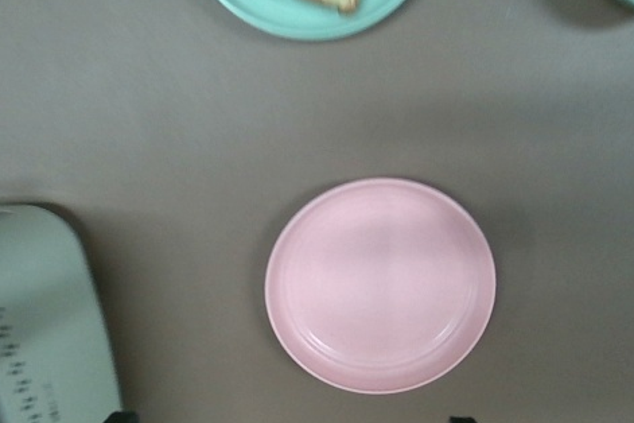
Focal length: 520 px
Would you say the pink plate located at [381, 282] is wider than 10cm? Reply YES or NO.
YES

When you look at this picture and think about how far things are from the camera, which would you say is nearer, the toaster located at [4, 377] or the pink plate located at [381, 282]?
the toaster

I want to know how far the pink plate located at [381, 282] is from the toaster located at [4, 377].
29.3cm

